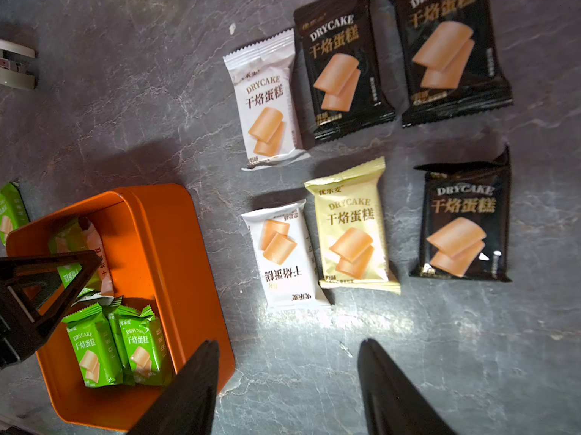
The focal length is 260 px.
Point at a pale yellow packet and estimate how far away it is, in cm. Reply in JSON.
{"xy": [349, 215], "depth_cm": 17.4}
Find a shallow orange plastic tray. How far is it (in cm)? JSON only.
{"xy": [144, 218], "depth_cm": 19.0}
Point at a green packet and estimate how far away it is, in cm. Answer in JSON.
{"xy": [88, 328], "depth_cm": 26.7}
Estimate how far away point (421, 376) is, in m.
0.185
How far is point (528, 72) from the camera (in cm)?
14.3
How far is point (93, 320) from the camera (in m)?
0.264
